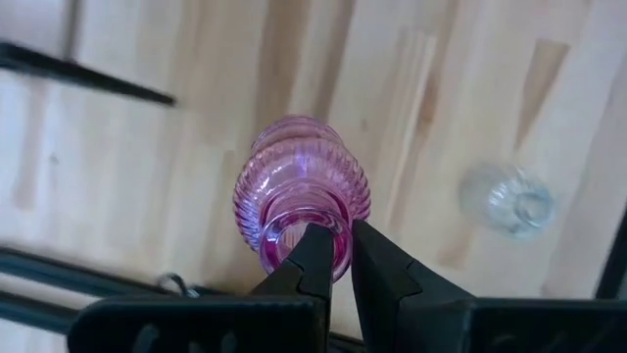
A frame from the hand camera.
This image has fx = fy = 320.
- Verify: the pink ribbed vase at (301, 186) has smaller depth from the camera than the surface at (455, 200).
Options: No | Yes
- Yes
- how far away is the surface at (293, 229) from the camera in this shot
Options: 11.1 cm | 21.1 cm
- 11.1 cm
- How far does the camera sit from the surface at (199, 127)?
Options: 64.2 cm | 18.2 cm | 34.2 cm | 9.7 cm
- 34.2 cm
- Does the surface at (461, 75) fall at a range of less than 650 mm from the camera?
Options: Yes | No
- Yes
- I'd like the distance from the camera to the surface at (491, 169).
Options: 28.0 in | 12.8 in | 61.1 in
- 12.8 in
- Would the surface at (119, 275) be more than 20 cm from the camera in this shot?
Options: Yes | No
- Yes
